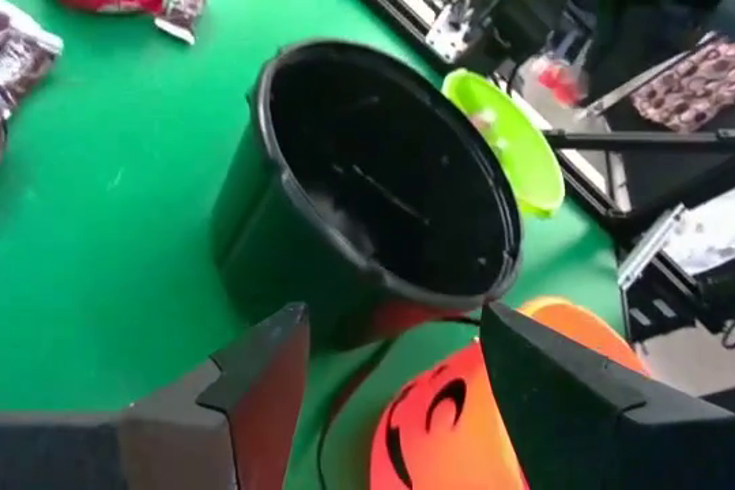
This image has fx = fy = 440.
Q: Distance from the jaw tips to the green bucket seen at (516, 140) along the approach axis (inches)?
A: about 14.1 in
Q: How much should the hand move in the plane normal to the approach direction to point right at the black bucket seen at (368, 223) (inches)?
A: 0.2 in to the left; 1.9 in down
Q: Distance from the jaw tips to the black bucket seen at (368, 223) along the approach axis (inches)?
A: about 9.6 in
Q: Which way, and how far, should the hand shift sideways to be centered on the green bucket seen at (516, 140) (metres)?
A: 0.146 m to the right
